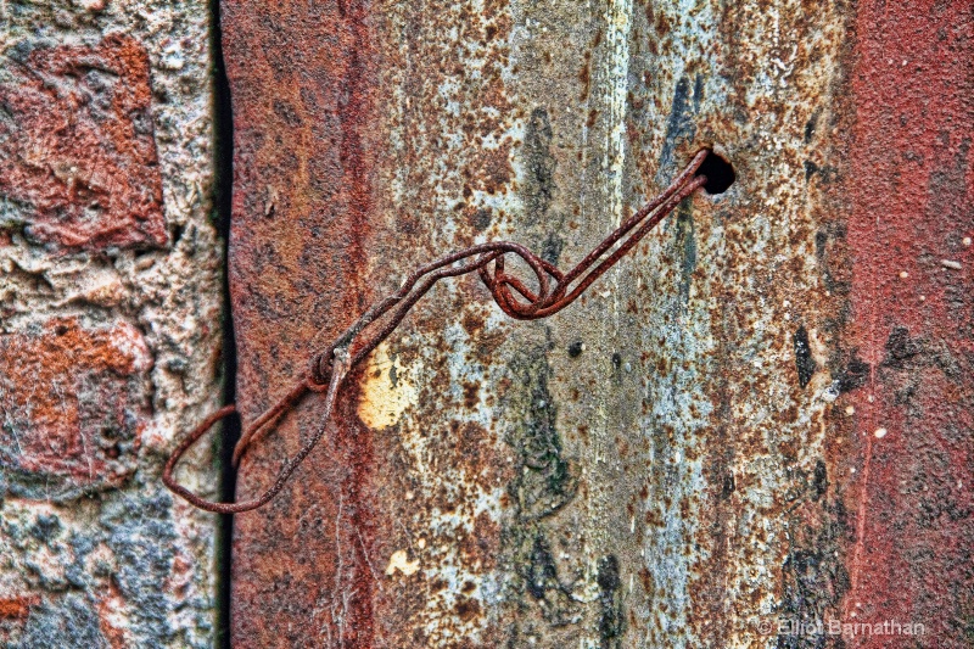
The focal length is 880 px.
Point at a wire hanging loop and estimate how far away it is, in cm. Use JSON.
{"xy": [410, 295], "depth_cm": 23.7}
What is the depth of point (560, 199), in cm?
26.0
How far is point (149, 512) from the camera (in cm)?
26.0
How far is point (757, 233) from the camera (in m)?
0.231
